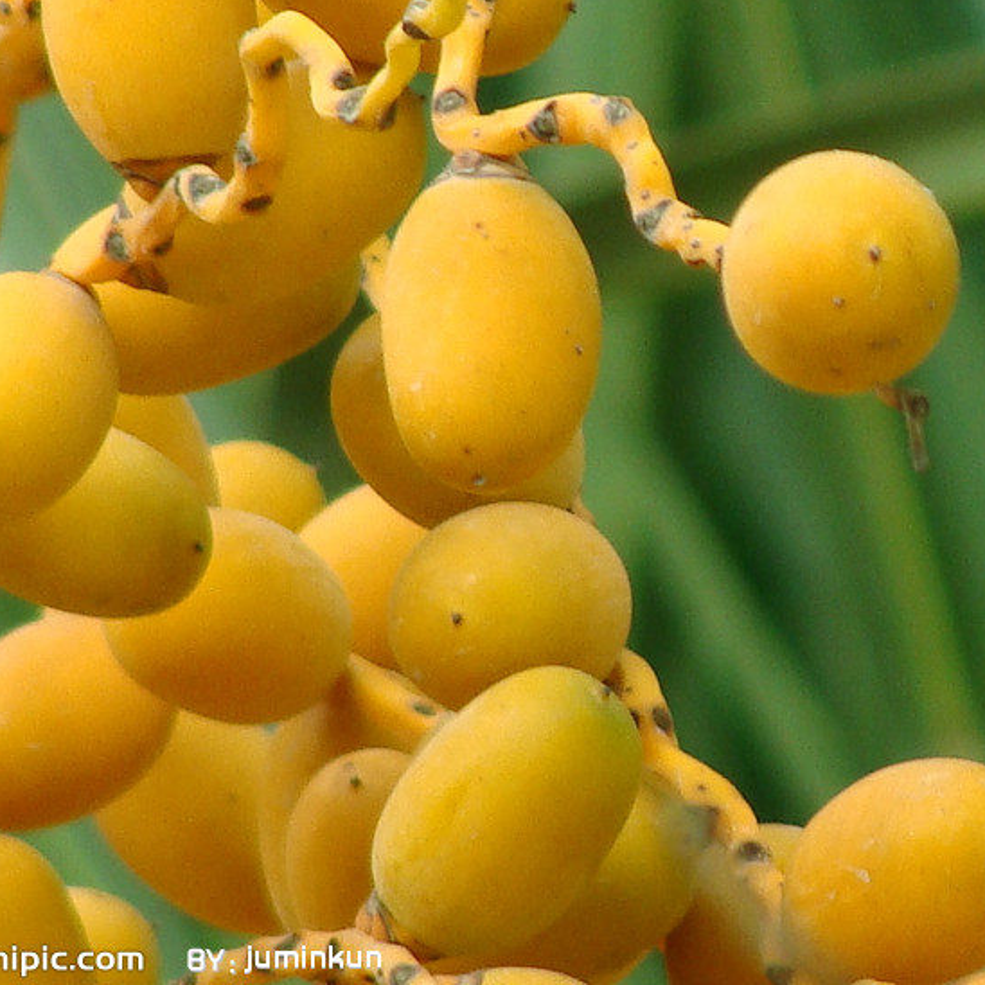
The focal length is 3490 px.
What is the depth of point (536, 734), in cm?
25.8
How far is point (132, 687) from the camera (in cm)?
29.7
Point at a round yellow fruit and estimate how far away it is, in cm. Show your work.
Location: (838, 274)
Endpoints: (815, 390), (863, 155)
Span in the image = sqrt((863 - 815)^2 + (390 - 155)^2) = 240 px
Physical span ≈ 1.7 cm
Depth = focal length * physical span / span in the image = 3490 * 1.7 / 240 = 24.7 cm
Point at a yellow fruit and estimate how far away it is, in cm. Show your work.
Location: (489, 328)
Endpoints: (489, 166), (489, 491)
Span in the image = 491 - 166 = 325 px
Physical span ≈ 2.4 cm
Depth = focal length * physical span / span in the image = 3490 * 2.4 / 325 = 25.8 cm
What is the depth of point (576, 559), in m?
0.281
